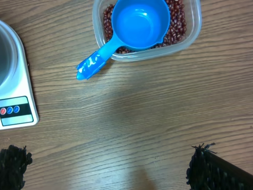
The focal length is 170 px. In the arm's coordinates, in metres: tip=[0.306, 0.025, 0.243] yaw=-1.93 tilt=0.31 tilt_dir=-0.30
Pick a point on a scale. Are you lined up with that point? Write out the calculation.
Scale: at (22, 79)
Where the gripper would land: (112, 97)
Offset right in the picture ≈ -0.173 m
Offset up in the picture ≈ 0.035 m
Picture right, in the arm's axes = (cos(yaw), sin(yaw)) = (cos(-1.93), sin(-1.93)) = (-0.352, -0.936)
Picture up, in the arm's axes = (-sin(yaw), cos(yaw)) = (0.936, -0.352)
Move = offset right * picture right + offset up * picture up = -0.173 * (-0.352, -0.936) + 0.035 * (0.936, -0.352) = (0.094, 0.150) m
New position = tip + move = (0.306, 0.025) + (0.094, 0.150) = (0.400, 0.175) m
Length of the move = sqrt(0.094^2 + 0.150^2) = 0.177 m
Lined up (within 0.02 m)? 0.177 >= 0.02, so no
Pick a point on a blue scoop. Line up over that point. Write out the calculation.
Blue scoop: at (137, 24)
Where the gripper would land: (112, 97)
Offset right in the picture ≈ 0.041 m
Offset up in the picture ≈ 0.130 m
Picture right, in the arm's axes = (cos(yaw), sin(yaw)) = (cos(-1.93), sin(-1.93)) = (-0.352, -0.936)
Picture up, in the arm's axes = (-sin(yaw), cos(yaw)) = (0.936, -0.352)
Move = offset right * picture right + offset up * picture up = 0.041 * (-0.352, -0.936) + 0.130 * (0.936, -0.352) = (0.107, -0.084) m
New position = tip + move = (0.306, 0.025) + (0.107, -0.084) = (0.413, -0.059) m
Length of the move = sqrt(0.107^2 + (-0.084)^2) = 0.136 m
Lined up already (within 0.02 m)? 0.136 >= 0.02, so no
